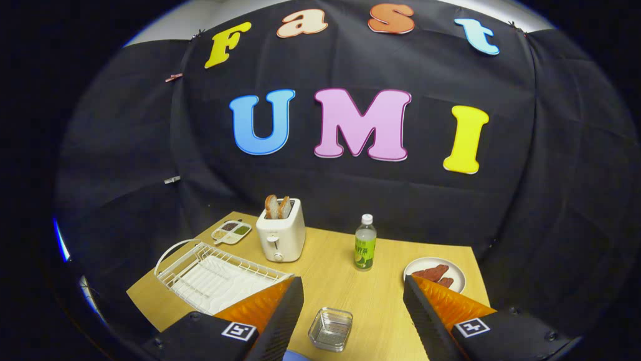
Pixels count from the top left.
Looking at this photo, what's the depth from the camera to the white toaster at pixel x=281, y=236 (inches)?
Around 22.6 in
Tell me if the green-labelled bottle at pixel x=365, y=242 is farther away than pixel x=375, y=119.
No
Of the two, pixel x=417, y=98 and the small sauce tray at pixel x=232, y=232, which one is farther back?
The small sauce tray at pixel x=232, y=232
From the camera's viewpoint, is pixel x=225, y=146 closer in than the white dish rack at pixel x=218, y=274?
No
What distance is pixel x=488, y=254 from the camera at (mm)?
Around 709 mm
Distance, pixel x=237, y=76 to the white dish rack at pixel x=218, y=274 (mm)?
Around 931 mm
